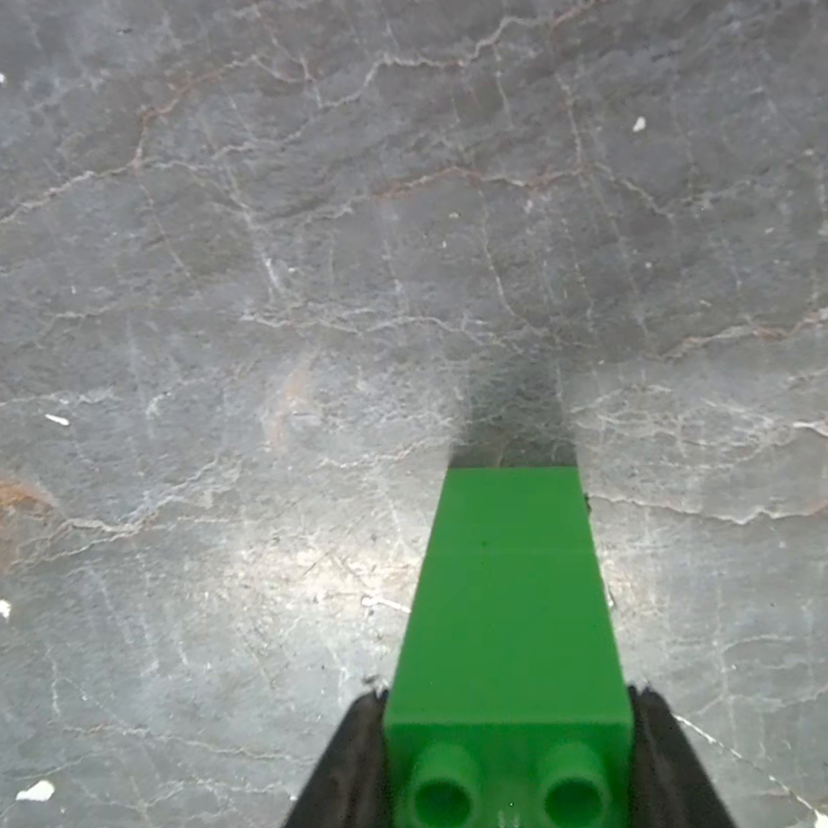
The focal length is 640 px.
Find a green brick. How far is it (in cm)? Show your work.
Pixel: (512, 724)
Opposite edges: (388, 702), (628, 702)
Apparent size = 628 − 388 = 240 px
True size ≈ 3.1 cm
Depth = focal length × true size / apparent size = 640 × 3.1 / 240 = 8.3 cm
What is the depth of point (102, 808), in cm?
17.9
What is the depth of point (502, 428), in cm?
15.2
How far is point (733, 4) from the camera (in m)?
0.131
